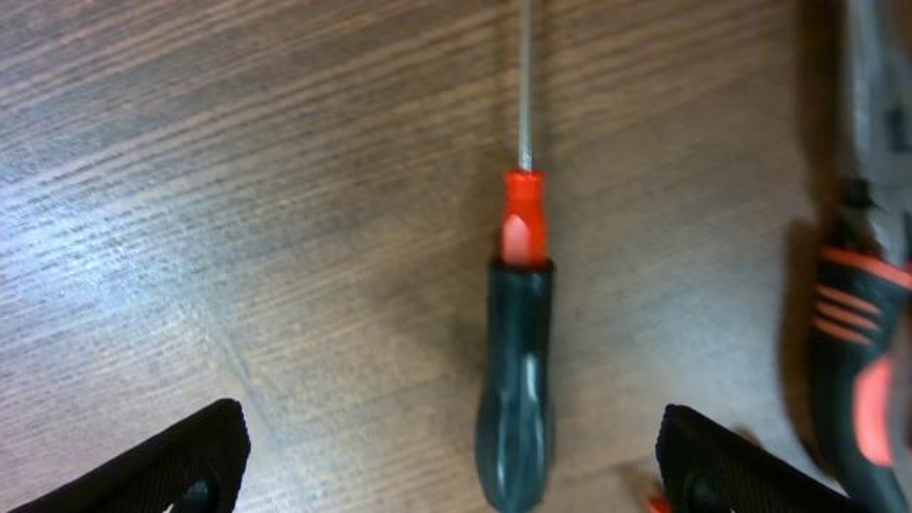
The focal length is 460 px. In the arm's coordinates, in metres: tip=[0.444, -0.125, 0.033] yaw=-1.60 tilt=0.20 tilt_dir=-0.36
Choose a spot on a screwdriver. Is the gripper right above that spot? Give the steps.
Screwdriver: at (515, 428)
Going straight down, the gripper lands at: (442, 337)
Error right in the picture ≈ 0.019 m
Error up in the picture ≈ -0.019 m
Picture right, in the arm's axes = (cos(yaw), sin(yaw)) = (cos(-1.60), sin(-1.60)) = (-0.029, -1.000)
Picture up, in the arm's axes = (-sin(yaw), cos(yaw)) = (1.000, -0.029)
Move = error right * picture right + error up * picture up = 0.019 * (-0.029, -1.000) + (-0.019) * (1.000, -0.029) = (-0.020, -0.018) m
New position = tip + move = (0.444, -0.125) + (-0.020, -0.018) = (0.424, -0.143) m
Distance to move = sqrt((-0.020)^2 + (-0.018)^2) = 0.027 m
Lined up (within 0.02 m)? 0.027 >= 0.02, so no
